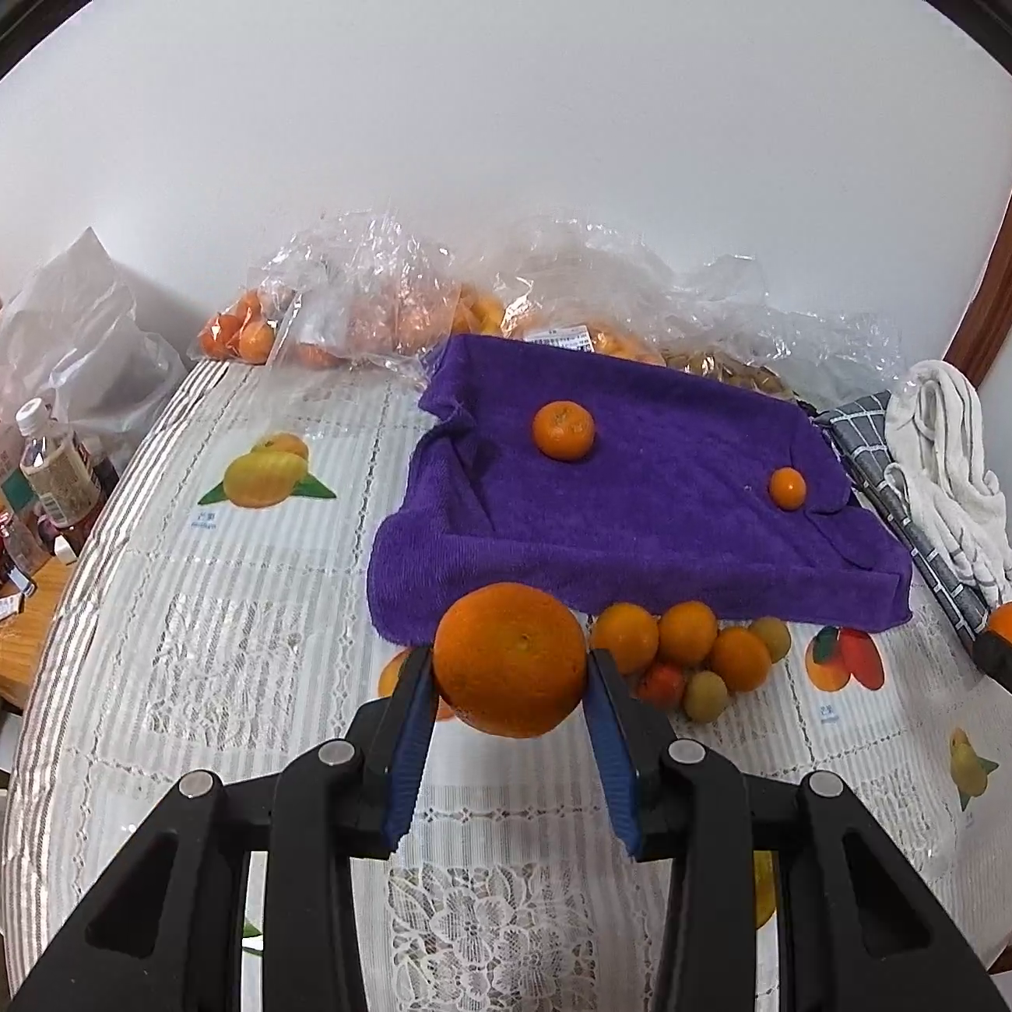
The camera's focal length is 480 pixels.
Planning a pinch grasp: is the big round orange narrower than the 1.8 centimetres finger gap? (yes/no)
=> no
